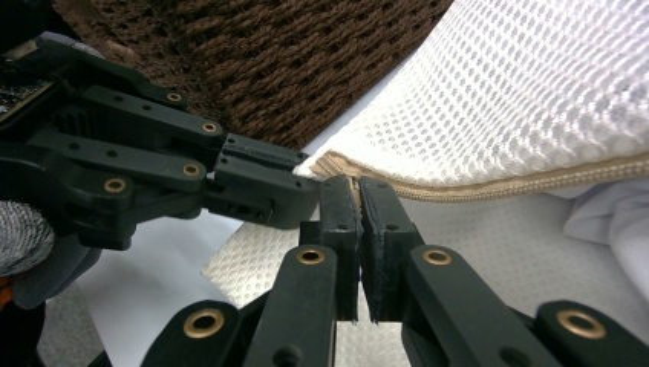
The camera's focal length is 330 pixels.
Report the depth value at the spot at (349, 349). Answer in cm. 12.8 cm
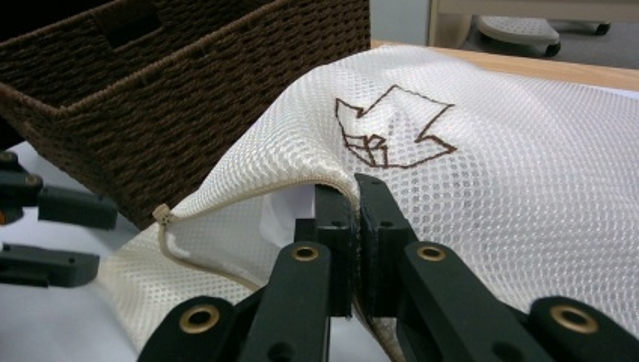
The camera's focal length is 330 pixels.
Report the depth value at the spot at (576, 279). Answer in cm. 12.7 cm
